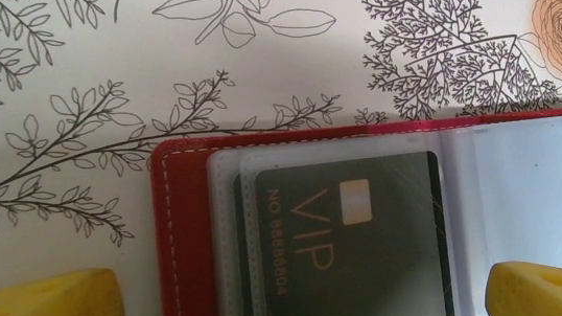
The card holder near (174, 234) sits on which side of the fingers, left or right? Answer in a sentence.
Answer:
The card holder near (174, 234) is positioned to the gripper's left.
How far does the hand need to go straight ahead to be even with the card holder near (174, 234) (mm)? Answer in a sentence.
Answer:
The forward distance from the fingertips along the gripper's pointing direction to the card holder near (174, 234) is 6 mm.
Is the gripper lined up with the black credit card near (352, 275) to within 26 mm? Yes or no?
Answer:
yes
